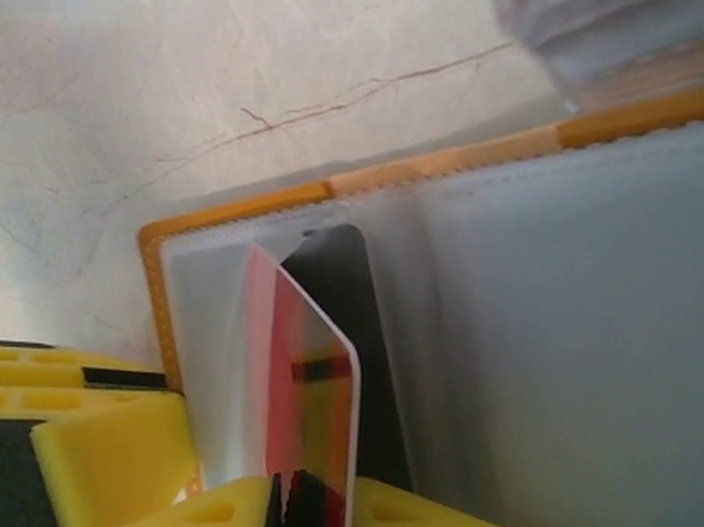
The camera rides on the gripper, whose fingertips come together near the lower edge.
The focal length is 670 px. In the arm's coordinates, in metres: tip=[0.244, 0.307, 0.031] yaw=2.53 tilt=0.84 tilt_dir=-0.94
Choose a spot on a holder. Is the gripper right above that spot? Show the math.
Holder: pixel (606, 359)
Going straight down, the gripper lands at: (301, 511)
Error right in the image: about 0.030 m
Error up in the image: about 0.025 m
Image right, in the arm's axes = (cos(yaw), sin(yaw)) = (cos(2.53), sin(2.53)) = (-0.819, 0.574)
Image up, in the arm's axes = (-sin(yaw), cos(yaw)) = (-0.574, -0.819)
Move = error right * image right + error up * image up = 0.030 * (-0.819, 0.574) + 0.025 * (-0.574, -0.819) = (-0.039, -0.003) m
Target = tip + move = (0.244, 0.307) + (-0.039, -0.003) = (0.205, 0.304) m
Distance to move = sqrt((-0.039)^2 + (-0.003)^2) = 0.039 m
Lined up (within 0.02 m)? 0.039 >= 0.02, so no
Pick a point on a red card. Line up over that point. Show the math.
Red card: pixel (325, 393)
Going straight down, the gripper lands at: (301, 511)
Error right in the image: about 0.006 m
Error up in the image: about 0.020 m
Image right, in the arm's axes = (cos(yaw), sin(yaw)) = (cos(2.53), sin(2.53)) = (-0.819, 0.574)
Image up, in the arm's axes = (-sin(yaw), cos(yaw)) = (-0.574, -0.819)
Move = error right * image right + error up * image up = 0.006 * (-0.819, 0.574) + 0.020 * (-0.574, -0.819) = (-0.016, -0.013) m
Target = tip + move = (0.244, 0.307) + (-0.016, -0.013) = (0.228, 0.294) m
Distance to move = sqrt((-0.016)^2 + (-0.013)^2) = 0.021 m
Lined up before the move (within 0.02 m)? 0.021 >= 0.02, so no
